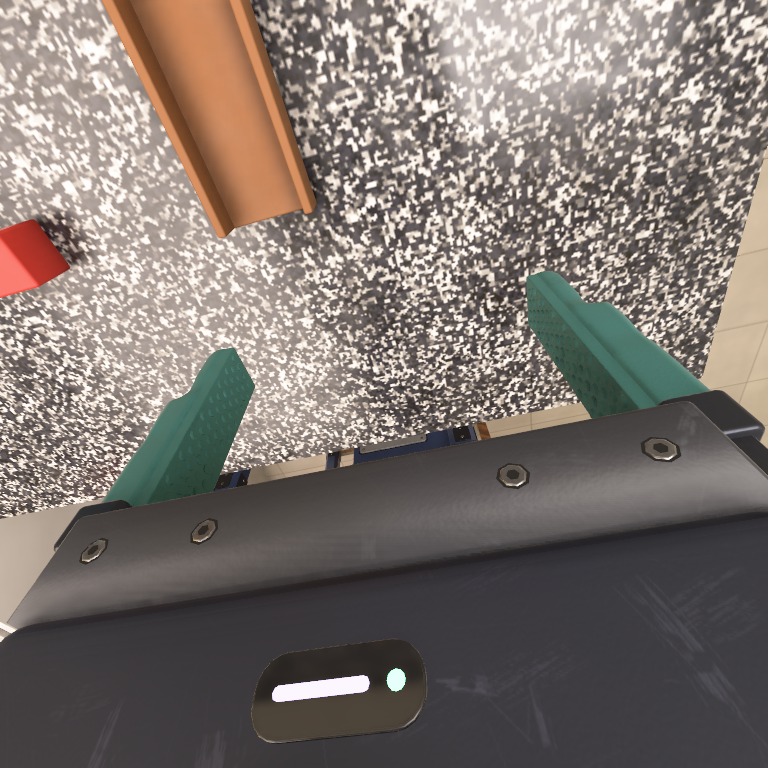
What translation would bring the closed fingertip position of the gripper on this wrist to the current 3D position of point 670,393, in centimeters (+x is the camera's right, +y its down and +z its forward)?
(5.9, 2.1, -7.2)

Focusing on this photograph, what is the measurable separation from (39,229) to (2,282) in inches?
2.35

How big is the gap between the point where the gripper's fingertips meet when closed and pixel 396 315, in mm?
296

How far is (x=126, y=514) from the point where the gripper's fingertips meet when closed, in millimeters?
101

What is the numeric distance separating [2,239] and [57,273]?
49 mm

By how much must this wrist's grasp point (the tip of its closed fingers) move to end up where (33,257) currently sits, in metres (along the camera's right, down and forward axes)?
(-0.319, -0.097, 0.209)

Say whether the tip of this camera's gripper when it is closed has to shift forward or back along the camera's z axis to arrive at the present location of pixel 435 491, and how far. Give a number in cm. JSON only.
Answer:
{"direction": "back", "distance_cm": 9.2}

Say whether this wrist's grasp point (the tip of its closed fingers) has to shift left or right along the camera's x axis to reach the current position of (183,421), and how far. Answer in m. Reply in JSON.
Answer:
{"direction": "left", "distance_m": 0.059}

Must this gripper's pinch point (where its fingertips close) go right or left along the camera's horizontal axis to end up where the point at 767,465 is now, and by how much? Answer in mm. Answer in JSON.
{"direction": "right", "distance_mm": 64}

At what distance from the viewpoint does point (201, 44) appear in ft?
0.97

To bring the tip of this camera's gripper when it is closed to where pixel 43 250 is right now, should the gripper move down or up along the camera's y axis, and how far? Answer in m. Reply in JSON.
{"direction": "up", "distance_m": 0.107}

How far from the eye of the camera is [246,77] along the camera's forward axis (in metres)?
0.31

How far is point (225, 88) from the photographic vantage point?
0.31 m

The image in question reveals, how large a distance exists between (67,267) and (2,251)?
55mm

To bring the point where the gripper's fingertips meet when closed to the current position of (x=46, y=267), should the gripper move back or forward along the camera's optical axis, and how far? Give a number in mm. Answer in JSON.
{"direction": "forward", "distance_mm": 220}

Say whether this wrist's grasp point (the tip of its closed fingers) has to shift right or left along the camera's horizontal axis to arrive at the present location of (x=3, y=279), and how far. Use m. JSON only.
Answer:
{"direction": "left", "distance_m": 0.341}

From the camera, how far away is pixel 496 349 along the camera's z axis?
47.1 cm

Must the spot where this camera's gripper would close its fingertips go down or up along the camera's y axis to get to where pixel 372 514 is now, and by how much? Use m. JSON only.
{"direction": "down", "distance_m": 0.038}

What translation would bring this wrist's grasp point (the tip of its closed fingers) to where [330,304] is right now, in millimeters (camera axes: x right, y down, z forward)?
(-57, -68, 280)

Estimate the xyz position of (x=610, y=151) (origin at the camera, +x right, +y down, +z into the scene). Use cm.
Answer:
(20.2, -20.7, 35.2)
